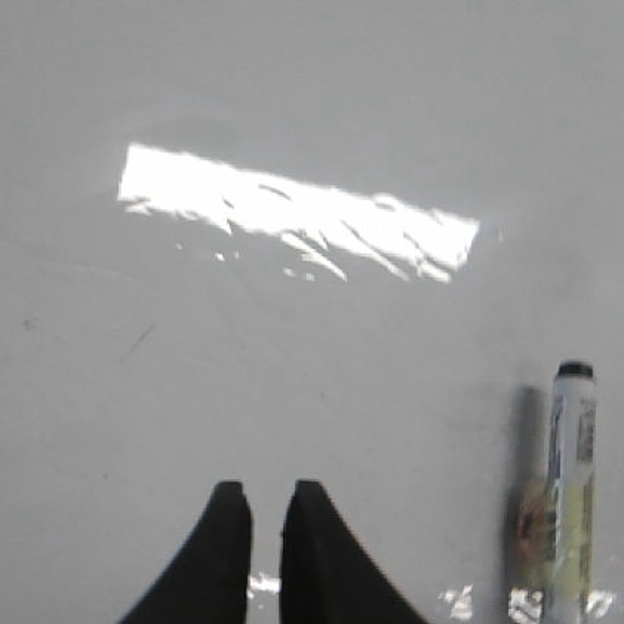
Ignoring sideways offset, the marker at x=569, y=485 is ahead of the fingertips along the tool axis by 140 millimeters.
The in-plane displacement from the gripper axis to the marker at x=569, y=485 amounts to 115 millimeters to the right and 82 millimeters down.
